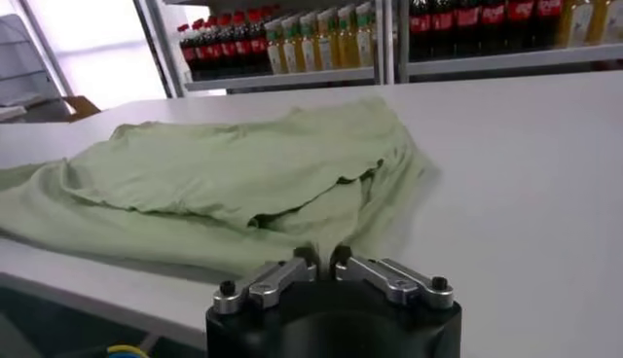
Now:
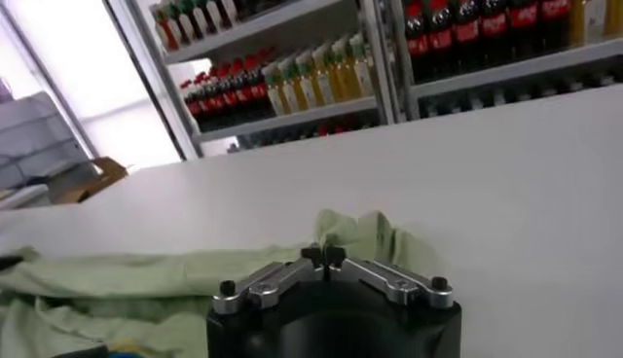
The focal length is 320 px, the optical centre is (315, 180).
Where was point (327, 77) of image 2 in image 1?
[329, 42]
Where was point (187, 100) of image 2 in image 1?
[182, 45]
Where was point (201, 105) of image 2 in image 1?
[197, 52]
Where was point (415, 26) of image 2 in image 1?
[420, 4]
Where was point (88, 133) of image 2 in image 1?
[62, 68]
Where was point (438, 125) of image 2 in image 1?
[435, 88]
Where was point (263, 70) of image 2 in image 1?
[266, 25]
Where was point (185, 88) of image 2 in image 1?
[182, 31]
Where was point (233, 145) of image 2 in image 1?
[222, 99]
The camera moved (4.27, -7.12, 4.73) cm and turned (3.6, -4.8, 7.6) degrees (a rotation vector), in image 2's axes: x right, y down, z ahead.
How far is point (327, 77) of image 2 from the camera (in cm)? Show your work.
In image 1: (329, 42)
Lens distortion: small
With the camera's turn undone = (329, 42) rotated by (-3.6, 4.8, -7.6) degrees = (339, 62)
Parallax in y = 62 - 77 = -15 px
Pixels from centre = 62 - 180 = -118 px
Depth = (focal length * move down - pixels from centre * move ahead) / parallax = (320 * (-7.12) - (-118) * 4.73) / (-15) = (-2278.4 - (-558.14)) / (-15) = -1720.26 / (-15) = 114.7 cm
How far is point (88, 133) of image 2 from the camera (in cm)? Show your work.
In image 1: (62, 68)
Lens distortion: small
With the camera's turn undone = (62, 68) rotated by (-3.6, 4.8, -7.6) degrees = (96, 126)
Parallax in x = 96 - 88 = 8 px, too small to triangulate
Estimated depth ≈ 268.5 cm
